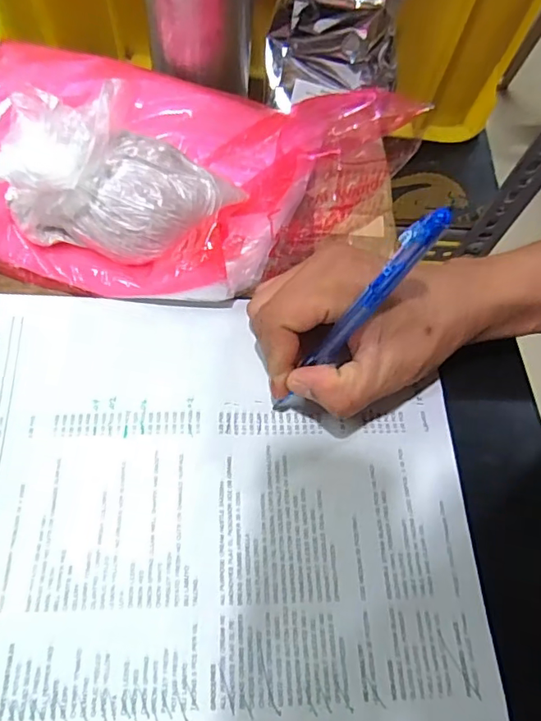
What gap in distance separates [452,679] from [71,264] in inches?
11.49

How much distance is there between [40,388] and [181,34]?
0.865 ft

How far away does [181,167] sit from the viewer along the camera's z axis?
30.3 cm

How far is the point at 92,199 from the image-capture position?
280 millimetres

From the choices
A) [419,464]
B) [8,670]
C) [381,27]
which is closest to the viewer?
[8,670]

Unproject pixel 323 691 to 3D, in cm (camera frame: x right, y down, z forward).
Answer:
(2.3, 14.4, 22.7)

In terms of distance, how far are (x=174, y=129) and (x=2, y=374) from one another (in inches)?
7.75

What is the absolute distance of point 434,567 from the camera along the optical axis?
0.255 metres

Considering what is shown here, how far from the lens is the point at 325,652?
0.234 meters

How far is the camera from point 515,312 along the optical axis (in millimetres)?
273

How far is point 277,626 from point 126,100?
1.097 ft

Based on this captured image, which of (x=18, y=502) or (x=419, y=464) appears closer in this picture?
(x=18, y=502)

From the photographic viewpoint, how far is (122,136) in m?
0.304

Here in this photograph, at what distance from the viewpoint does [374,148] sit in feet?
1.099

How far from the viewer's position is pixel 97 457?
259 millimetres

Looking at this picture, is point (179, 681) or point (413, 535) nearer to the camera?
point (179, 681)

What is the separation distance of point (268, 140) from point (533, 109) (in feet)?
5.491

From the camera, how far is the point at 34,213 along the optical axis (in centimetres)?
29.0

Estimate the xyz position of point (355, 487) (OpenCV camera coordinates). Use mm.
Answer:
(43, 66, 268)

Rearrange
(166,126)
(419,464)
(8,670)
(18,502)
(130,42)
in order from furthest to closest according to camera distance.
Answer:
1. (130,42)
2. (166,126)
3. (419,464)
4. (18,502)
5. (8,670)

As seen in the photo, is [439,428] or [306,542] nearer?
[306,542]

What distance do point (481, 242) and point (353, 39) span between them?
0.234m

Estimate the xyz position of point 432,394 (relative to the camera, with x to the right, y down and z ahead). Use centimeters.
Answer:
(9.1, 1.9, 29.5)
